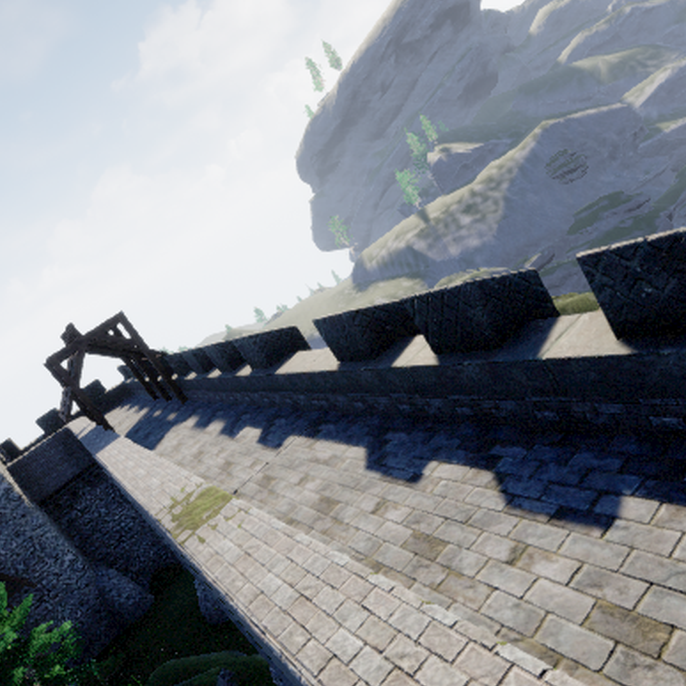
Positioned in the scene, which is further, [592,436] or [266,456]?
[266,456]

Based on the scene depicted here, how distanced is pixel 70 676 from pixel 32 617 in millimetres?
8222

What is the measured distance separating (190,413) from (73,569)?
15568 mm

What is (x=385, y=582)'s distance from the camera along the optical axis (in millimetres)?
4469

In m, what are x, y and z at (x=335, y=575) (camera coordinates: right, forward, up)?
(-0.06, 4.94, -2.06)

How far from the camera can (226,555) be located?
21.3 feet

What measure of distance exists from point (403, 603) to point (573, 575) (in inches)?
66.7

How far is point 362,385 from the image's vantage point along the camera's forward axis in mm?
10085

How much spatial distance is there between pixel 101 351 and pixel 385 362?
19367mm

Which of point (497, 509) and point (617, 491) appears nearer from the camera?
point (617, 491)

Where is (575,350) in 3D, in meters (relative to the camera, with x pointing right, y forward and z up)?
(2.48, 5.98, -0.09)

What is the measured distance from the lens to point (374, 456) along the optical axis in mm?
9033

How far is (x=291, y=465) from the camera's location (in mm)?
10681

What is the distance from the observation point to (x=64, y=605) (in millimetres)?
29341

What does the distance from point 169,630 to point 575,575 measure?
2745 cm

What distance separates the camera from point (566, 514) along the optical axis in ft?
18.0

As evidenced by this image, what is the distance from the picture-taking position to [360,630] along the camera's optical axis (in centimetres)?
415

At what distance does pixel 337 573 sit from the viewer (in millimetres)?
4948

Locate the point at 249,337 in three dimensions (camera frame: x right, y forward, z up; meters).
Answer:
(-2.29, 13.97, 0.09)

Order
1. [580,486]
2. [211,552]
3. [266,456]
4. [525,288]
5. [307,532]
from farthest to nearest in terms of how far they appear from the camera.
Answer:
[266,456], [307,532], [525,288], [211,552], [580,486]

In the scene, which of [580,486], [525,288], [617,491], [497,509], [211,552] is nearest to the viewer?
[617,491]

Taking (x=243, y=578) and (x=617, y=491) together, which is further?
(x=243, y=578)

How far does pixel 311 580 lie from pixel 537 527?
229cm
